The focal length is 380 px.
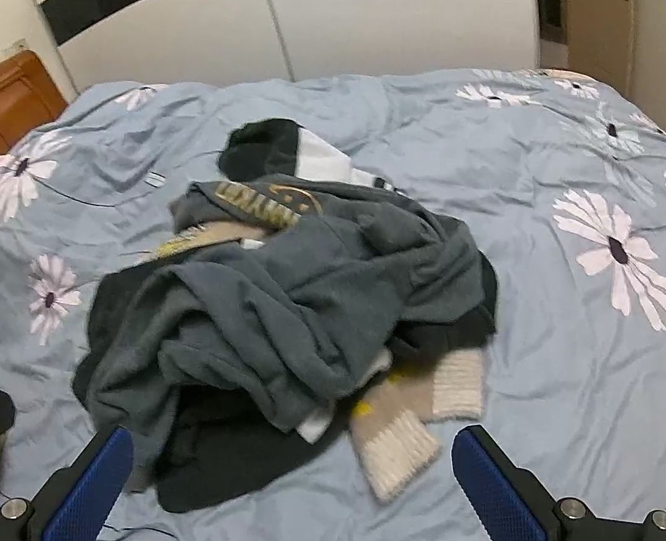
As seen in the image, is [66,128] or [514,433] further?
[66,128]

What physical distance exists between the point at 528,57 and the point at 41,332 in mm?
1953

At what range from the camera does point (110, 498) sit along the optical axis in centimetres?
7.9

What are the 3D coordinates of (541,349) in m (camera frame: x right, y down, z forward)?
(0.229, 0.077, 0.361)

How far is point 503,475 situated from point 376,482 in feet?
0.835

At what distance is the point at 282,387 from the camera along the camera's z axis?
12.67 inches

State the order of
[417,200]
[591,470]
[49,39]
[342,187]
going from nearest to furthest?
[591,470] → [342,187] → [417,200] → [49,39]

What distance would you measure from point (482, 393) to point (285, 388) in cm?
19.4

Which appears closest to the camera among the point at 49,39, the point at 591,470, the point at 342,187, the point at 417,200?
the point at 591,470

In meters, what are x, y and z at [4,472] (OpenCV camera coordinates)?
(-0.515, 0.304, 0.360)

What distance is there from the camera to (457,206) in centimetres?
51.9

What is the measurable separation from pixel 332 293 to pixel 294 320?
4.3cm

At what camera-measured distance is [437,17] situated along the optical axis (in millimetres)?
1275

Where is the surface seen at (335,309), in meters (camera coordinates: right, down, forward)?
(0.002, 0.035, 0.339)

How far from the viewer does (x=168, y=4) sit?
4.019 feet

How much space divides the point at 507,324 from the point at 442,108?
49.2 cm

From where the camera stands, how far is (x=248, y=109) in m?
0.663

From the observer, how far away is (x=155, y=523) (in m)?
0.308

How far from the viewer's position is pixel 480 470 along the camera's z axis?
9.3 cm

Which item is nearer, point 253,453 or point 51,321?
point 253,453

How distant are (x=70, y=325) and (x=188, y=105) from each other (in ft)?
1.637

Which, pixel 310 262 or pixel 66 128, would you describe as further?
pixel 66 128

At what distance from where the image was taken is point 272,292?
33.2 cm
